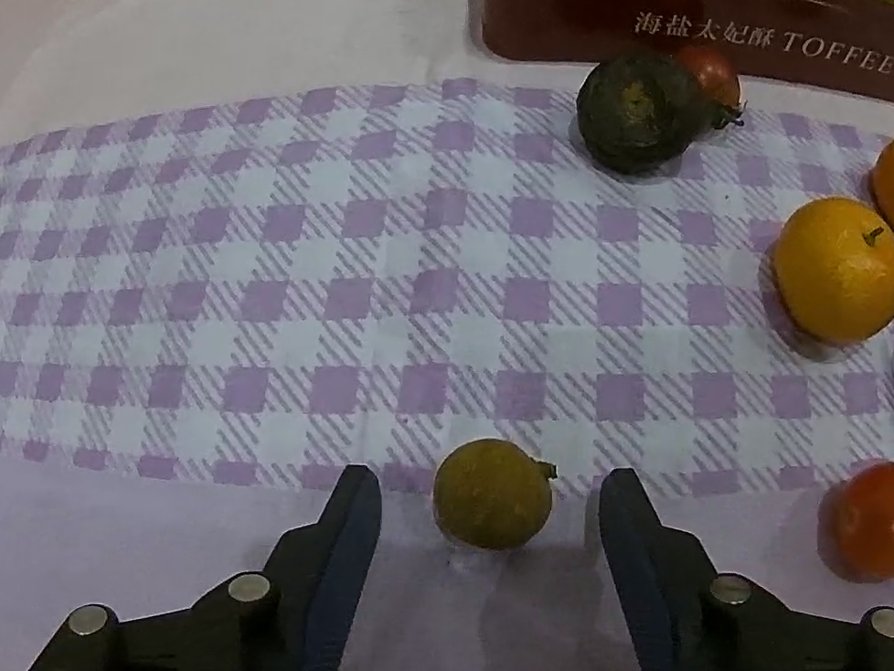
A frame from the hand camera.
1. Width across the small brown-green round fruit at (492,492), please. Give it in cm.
2.6 centimetres
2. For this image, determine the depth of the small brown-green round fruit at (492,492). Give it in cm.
11.3 centimetres
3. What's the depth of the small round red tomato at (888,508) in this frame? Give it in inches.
4.1 inches
